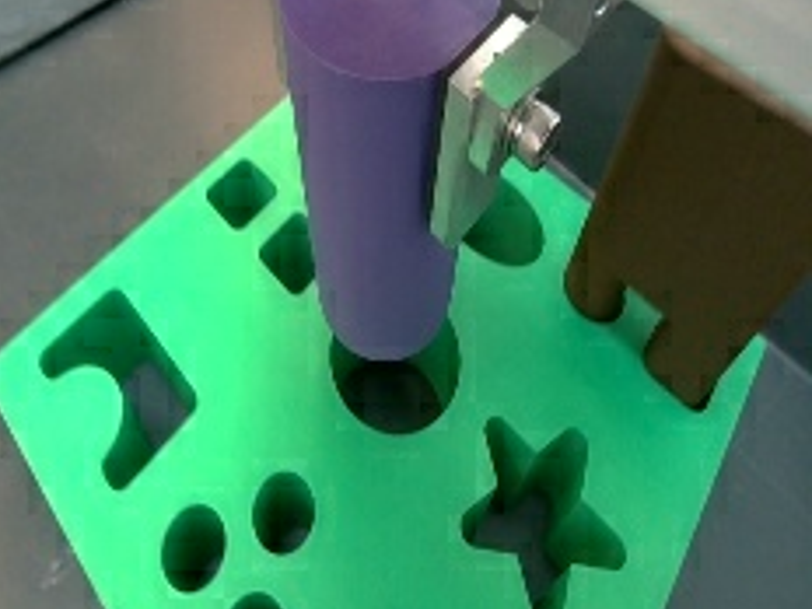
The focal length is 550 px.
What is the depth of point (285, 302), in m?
0.232
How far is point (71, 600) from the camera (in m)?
0.223
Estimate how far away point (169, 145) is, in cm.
34.5
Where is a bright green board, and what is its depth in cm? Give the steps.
Position in the image: (561, 407)
Edges: (18, 340), (698, 519)
Size in the image = √((698 - 18)² + (519 - 340)²) = 703 px
Physical size ≈ 26.5 cm
Depth = focal length × physical size / size in the image = 550 × 26.5 / 703 = 20.7 cm
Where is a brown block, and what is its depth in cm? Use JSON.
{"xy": [701, 208], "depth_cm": 17.2}
